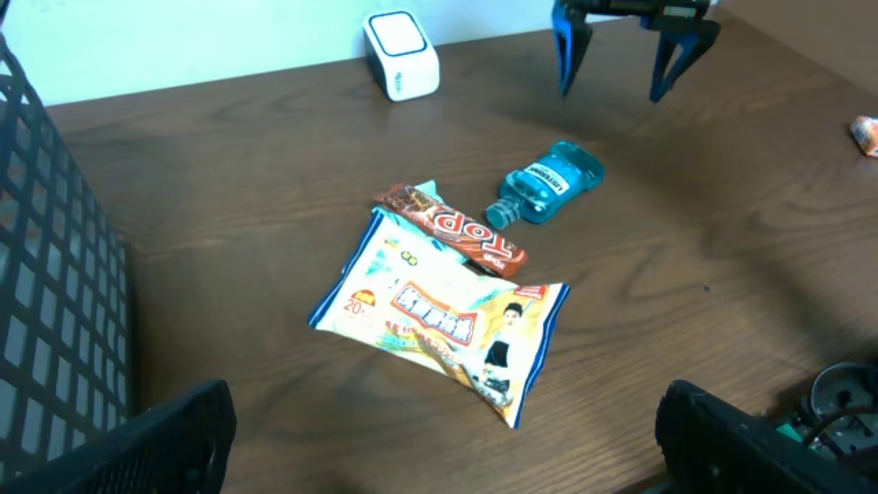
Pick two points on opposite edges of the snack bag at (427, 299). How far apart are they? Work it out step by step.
Real size ≈ 20.6 cm
Edge pixels: (350, 261), (544, 358)
Size in pixels = √((544 - 350)² + (358 - 261)²) = 217 px
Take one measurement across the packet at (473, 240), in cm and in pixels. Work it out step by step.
Real size ≈ 16.8 cm
Edge pixels: (389, 191), (519, 267)
Size in pixels = √((519 - 389)² + (267 - 191)²) = 151 px
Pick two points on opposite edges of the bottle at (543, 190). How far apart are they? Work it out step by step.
Real size ≈ 6.3 cm
Edge pixels: (528, 168), (556, 210)
Size in pixels = √((556 - 528)² + (210 - 168)²) = 50 px
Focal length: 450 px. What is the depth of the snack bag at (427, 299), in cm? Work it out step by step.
Depth = focal length · real size / size in pixels = 450 · 20.6 / 217 = 42.7 cm
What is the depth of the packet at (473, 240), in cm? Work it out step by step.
Depth = focal length · real size / size in pixels = 450 · 16.8 / 151 = 50.1 cm
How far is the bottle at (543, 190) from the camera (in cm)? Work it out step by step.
Depth = focal length · real size / size in pixels = 450 · 6.3 / 50 = 56.7 cm
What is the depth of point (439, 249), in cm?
47.3
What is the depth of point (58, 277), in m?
0.278
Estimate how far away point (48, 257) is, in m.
0.272
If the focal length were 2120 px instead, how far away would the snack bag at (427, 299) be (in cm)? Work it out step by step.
Depth = focal length · real size / size in pixels = 2120 · 20.6 / 217 = 201.3 cm
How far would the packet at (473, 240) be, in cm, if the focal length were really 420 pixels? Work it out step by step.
Depth = focal length · real size / size in pixels = 420 · 16.8 / 151 = 46.7 cm
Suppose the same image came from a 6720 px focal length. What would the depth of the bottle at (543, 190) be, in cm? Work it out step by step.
Depth = focal length · real size / size in pixels = 6720 · 6.3 / 50 = 846.7 cm
